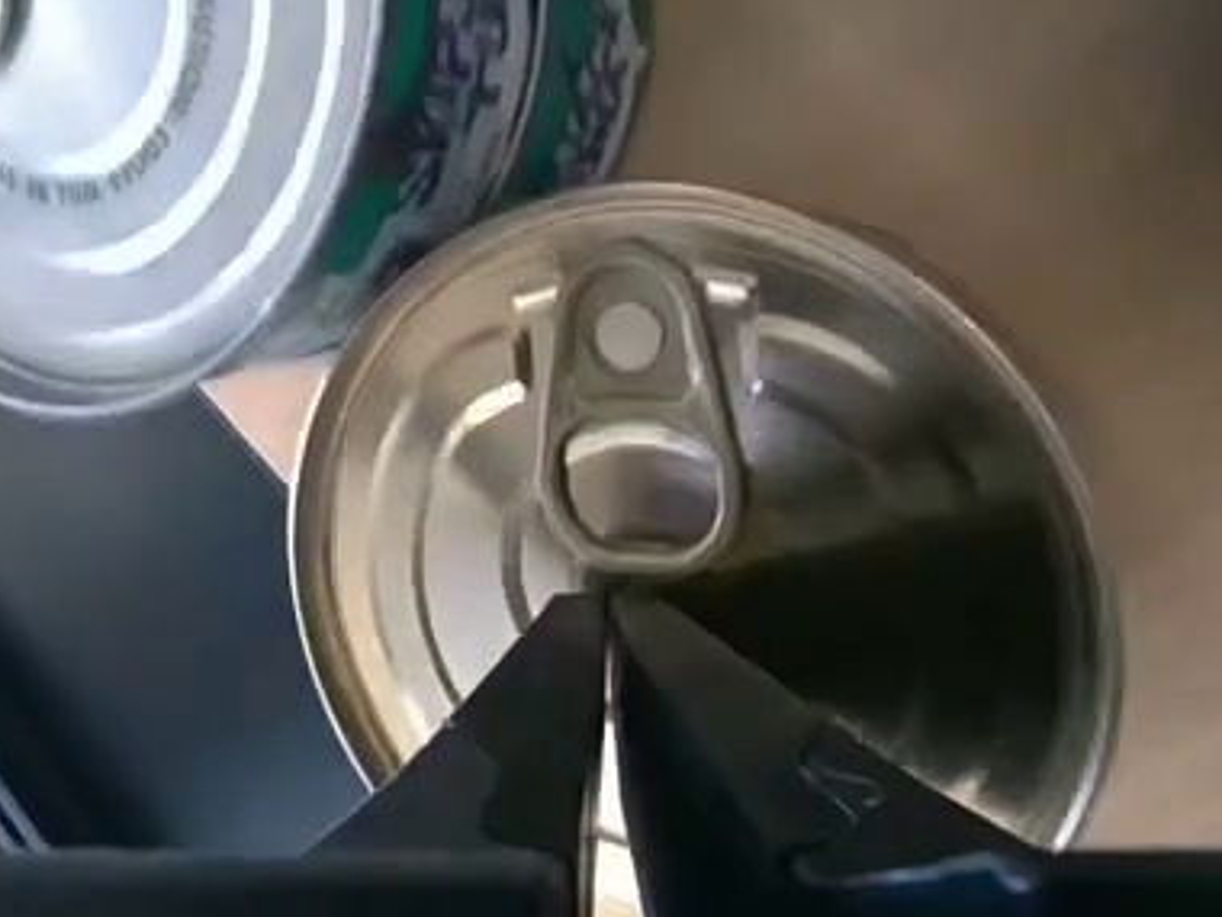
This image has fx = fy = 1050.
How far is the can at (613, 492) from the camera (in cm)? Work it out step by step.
Physical size ≈ 7.8 cm
Edges: (299, 464), (1090, 536)
Size in the image = √((1090 − 299)² + (536 − 464)²) = 794 px
Distance = focal length × physical size ÷ size in the image = 1050 × 7.8 ÷ 794 = 10.3 cm
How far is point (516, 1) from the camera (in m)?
0.101
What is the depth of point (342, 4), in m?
0.086
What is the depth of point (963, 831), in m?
0.060
